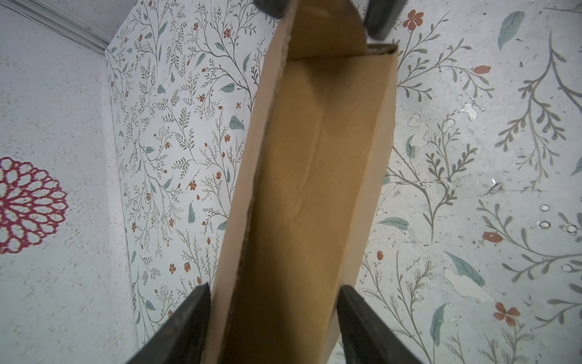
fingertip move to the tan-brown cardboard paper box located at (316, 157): right 2 centimetres; up 6 centimetres; forward 1 centimetre
